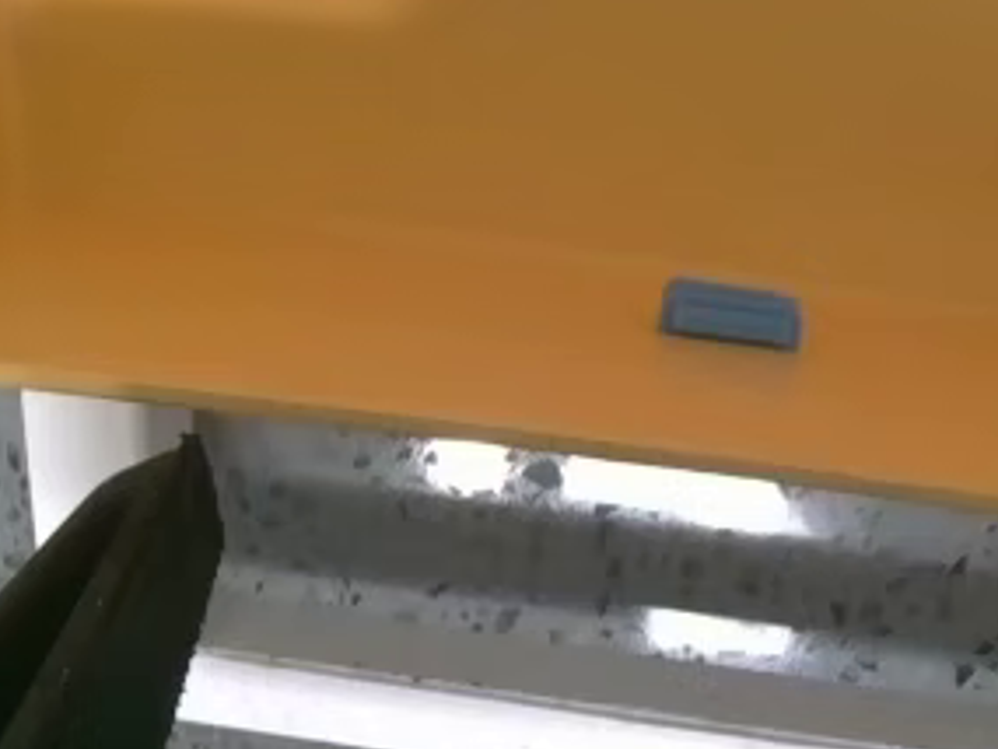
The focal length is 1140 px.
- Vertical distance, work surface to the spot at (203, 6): 0.0 centimeters.
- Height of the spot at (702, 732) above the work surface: 3.0 centimeters.
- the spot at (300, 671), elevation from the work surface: 2.8 centimeters.
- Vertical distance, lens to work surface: 15.4 centimeters.
